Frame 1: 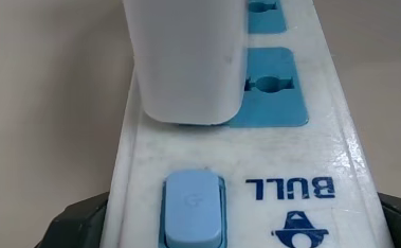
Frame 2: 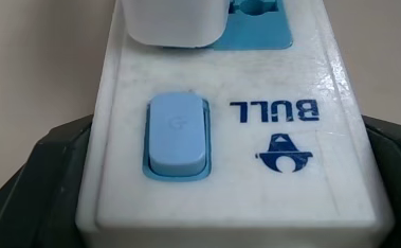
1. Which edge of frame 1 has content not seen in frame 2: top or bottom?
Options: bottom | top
top
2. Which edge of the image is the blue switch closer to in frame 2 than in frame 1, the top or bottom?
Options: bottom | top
top
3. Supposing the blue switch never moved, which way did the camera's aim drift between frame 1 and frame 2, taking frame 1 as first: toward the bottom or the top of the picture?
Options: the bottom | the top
the bottom
